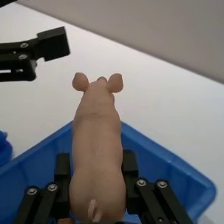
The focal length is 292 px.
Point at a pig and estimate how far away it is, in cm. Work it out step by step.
Location: (97, 127)
Endpoints: (71, 147), (122, 147)
Apparent size = 122 - 71 = 51 px
Actual size ≈ 2.7 cm
Depth = focal length * actual size / apparent size = 292 * 2.7 / 51 = 15.5 cm
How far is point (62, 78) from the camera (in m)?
0.568
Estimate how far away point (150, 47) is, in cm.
60.6
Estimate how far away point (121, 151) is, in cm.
15.9
